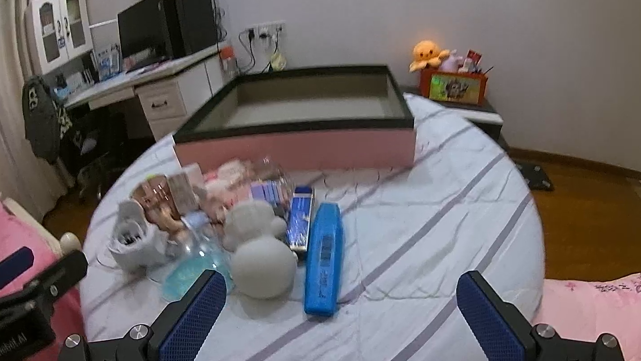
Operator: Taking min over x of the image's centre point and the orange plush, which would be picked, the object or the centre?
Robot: the centre
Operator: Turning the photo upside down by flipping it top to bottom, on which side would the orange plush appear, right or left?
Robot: right
